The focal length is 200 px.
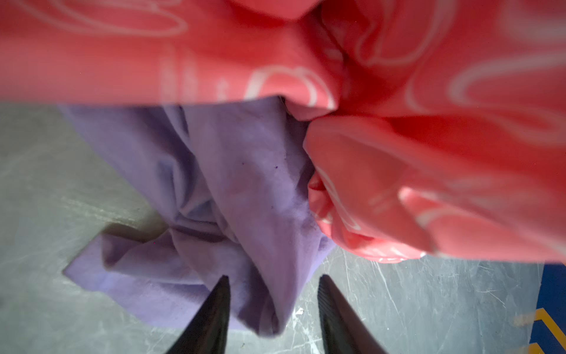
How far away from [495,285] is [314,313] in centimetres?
42.0

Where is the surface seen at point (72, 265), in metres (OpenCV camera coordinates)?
(-0.109, 0.046, 0.106)

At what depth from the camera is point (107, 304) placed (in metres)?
0.118

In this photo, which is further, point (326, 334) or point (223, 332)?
point (326, 334)

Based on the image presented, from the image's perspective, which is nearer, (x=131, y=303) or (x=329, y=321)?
(x=329, y=321)

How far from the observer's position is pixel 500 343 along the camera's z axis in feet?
1.273

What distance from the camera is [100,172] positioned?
113 millimetres

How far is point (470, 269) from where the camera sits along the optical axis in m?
0.322

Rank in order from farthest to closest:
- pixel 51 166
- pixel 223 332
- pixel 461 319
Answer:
1. pixel 461 319
2. pixel 51 166
3. pixel 223 332

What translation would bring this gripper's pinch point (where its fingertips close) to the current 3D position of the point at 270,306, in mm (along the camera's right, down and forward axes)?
(-3, 12, 7)

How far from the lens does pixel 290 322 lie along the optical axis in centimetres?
17.4

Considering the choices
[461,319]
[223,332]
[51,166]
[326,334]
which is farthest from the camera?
[461,319]

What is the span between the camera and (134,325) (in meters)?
0.124

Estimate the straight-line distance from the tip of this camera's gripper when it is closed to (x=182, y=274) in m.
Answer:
0.049

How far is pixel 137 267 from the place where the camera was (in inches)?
3.87

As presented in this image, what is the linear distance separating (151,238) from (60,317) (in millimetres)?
56

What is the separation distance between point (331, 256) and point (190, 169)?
15.1 cm

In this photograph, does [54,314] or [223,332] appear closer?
[223,332]

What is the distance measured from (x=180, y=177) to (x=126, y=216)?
0.161 feet

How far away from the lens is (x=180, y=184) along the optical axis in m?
0.104

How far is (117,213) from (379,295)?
0.854ft

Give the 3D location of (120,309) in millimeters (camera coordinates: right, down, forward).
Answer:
(-96, 78, 121)

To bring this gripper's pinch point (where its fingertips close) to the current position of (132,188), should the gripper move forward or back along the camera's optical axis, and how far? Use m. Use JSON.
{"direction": "forward", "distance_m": 0.026}

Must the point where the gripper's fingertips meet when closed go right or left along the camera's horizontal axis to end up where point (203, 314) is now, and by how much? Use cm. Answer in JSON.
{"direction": "left", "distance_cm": 2.4}

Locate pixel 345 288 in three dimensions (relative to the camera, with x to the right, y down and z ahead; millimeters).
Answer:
(70, 109, 201)

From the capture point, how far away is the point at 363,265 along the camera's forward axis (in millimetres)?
211

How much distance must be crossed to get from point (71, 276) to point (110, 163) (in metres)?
0.059
